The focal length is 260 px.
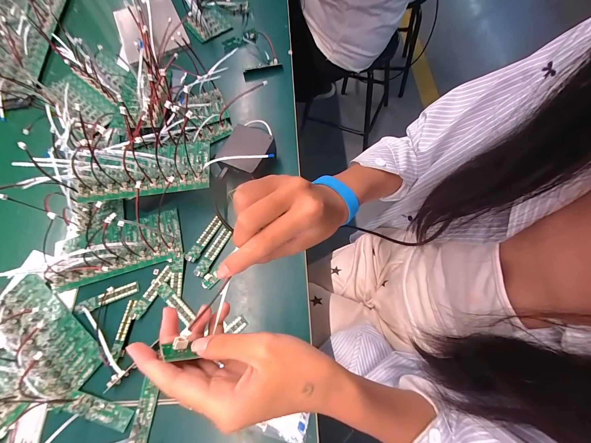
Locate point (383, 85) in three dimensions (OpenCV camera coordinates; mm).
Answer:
(426, -661, 1272)

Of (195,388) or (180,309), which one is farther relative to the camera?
(180,309)

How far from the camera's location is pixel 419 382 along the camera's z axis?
295 mm

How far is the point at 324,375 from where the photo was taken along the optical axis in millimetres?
176

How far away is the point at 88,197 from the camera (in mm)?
386

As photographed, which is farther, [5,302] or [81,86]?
[81,86]

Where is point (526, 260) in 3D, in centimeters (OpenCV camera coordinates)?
(20.3, 3.5, 22.9)

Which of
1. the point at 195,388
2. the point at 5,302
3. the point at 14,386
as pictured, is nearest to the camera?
the point at 195,388

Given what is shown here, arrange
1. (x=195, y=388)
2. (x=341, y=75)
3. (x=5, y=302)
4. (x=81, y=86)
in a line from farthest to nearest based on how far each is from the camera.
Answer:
(x=341, y=75)
(x=81, y=86)
(x=5, y=302)
(x=195, y=388)

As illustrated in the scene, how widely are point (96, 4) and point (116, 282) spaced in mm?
1292

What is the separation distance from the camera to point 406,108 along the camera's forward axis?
1.518 meters

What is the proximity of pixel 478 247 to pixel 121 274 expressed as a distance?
47.8cm

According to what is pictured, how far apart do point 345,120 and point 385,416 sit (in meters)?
1.430

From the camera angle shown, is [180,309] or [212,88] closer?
[180,309]

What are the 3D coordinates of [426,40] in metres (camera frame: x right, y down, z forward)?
(0.620, -0.853, 1.231)

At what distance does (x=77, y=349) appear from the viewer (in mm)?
358

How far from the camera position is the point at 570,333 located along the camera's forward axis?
0.168 meters

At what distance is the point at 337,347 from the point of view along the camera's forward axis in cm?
43.9

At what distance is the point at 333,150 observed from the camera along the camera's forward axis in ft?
3.977

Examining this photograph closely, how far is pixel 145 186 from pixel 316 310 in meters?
0.342

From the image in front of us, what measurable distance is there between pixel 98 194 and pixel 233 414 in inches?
14.88

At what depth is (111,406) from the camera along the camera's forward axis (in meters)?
0.328

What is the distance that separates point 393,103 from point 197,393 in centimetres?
160.7
